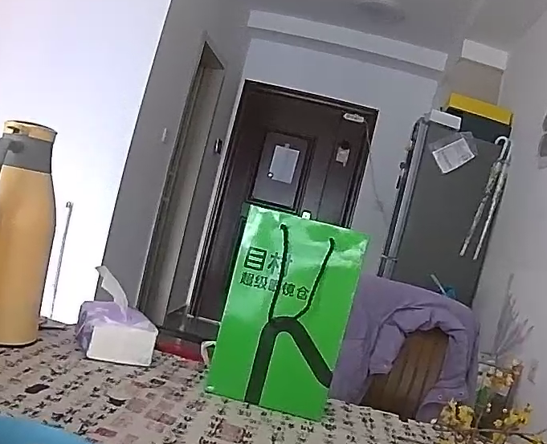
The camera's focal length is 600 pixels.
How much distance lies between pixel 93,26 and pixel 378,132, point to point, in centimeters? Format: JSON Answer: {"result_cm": 289.7}
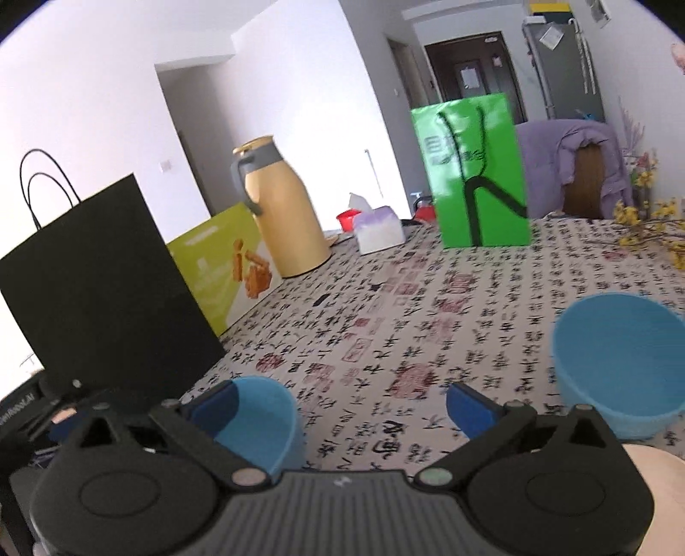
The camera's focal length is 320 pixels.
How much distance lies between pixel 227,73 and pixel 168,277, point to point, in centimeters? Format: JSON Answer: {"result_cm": 375.7}
